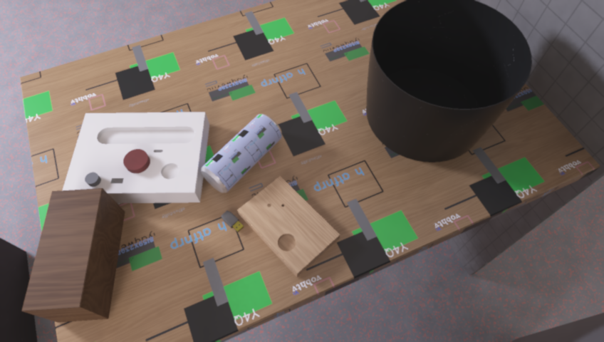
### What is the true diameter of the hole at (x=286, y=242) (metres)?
0.026 metres

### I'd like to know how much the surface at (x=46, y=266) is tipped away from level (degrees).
0 degrees

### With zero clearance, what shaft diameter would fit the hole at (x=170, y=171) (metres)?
0.027 metres

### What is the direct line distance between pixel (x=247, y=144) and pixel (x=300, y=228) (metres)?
0.150 metres

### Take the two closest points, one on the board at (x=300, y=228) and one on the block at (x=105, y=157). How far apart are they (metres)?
0.064 metres

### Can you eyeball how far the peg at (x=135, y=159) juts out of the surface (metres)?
0.011 metres

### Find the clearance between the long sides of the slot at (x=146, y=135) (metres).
0.032 metres

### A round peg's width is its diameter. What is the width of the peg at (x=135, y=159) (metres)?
0.037 metres

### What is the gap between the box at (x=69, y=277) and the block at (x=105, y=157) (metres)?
0.014 metres

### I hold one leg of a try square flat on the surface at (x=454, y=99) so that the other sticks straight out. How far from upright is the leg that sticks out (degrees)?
0 degrees

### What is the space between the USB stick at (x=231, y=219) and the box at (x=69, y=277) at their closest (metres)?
0.147 metres

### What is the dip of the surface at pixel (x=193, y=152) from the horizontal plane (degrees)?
0 degrees

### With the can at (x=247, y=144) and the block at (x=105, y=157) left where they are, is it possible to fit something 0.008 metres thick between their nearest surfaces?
no

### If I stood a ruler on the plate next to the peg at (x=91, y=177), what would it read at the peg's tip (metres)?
0.010 metres

